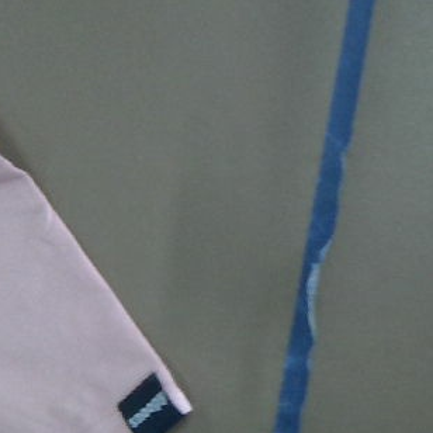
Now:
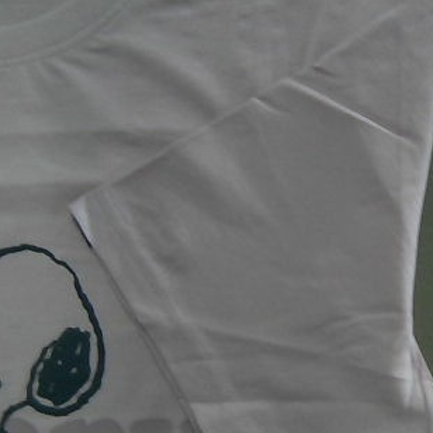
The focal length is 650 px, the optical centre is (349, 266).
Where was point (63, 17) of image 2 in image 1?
out of view
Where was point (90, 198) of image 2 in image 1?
out of view
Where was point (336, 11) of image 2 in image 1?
out of view
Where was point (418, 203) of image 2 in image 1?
out of view
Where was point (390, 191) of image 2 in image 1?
out of view
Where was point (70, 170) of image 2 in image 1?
out of view
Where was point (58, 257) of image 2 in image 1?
out of view
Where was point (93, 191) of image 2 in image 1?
out of view
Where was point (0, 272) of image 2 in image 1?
out of view
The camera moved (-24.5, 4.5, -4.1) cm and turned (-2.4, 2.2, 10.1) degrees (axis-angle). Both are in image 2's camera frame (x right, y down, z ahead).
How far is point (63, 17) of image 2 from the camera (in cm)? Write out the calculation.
In image 1: out of view, so can't triangulate
Estimated depth ≈ 30.4 cm
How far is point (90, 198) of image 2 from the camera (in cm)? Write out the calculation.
In image 1: out of view, so can't triangulate
Estimated depth ≈ 29.8 cm
